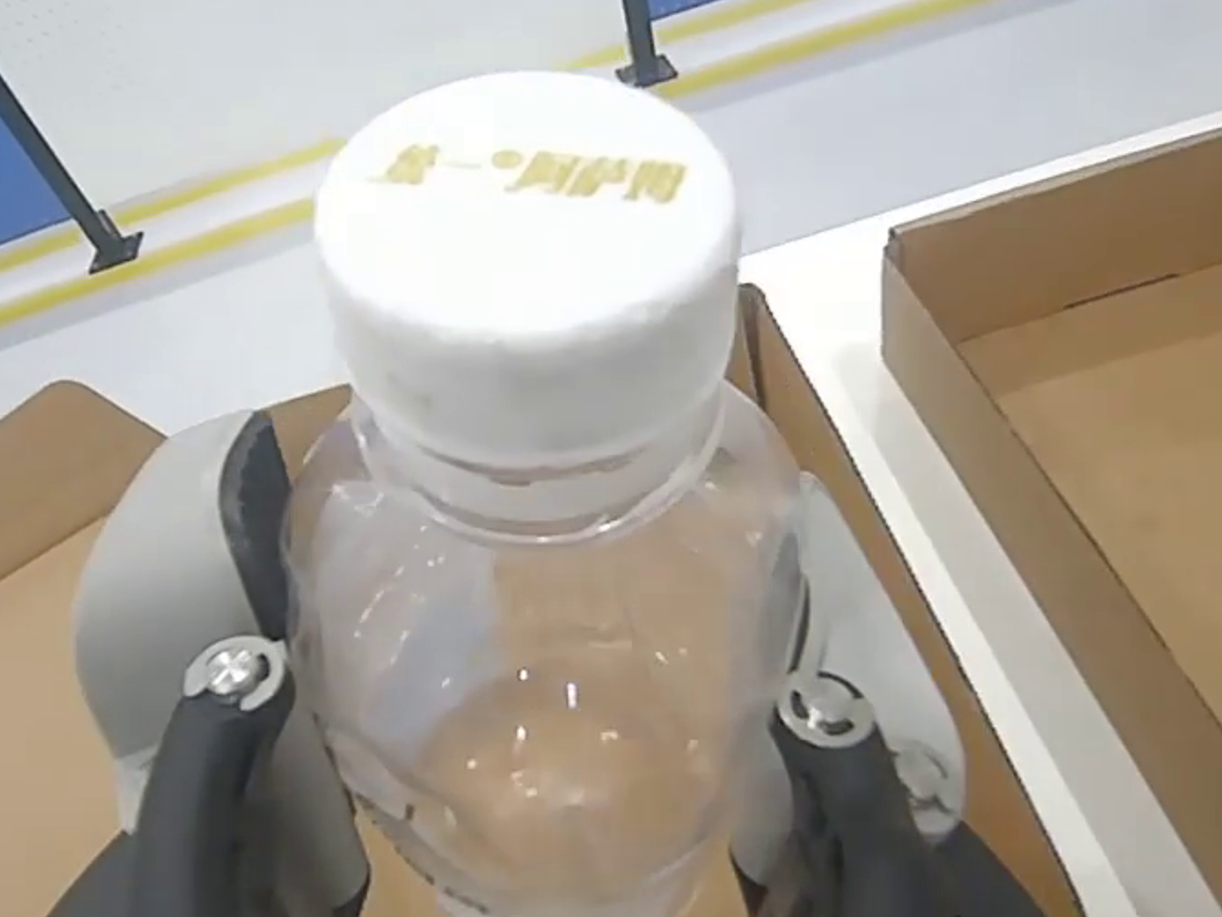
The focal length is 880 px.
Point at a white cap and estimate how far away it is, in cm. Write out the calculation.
Location: (523, 243)
Endpoints: (324, 272), (737, 272)
Apparent span = 737 - 324 = 413 px
True span ≈ 3.6 cm
Distance = focal length * true span / apparent span = 880 * 3.6 / 413 = 7.7 cm
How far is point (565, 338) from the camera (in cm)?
7.1
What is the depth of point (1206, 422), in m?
0.314
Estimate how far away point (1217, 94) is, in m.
1.645
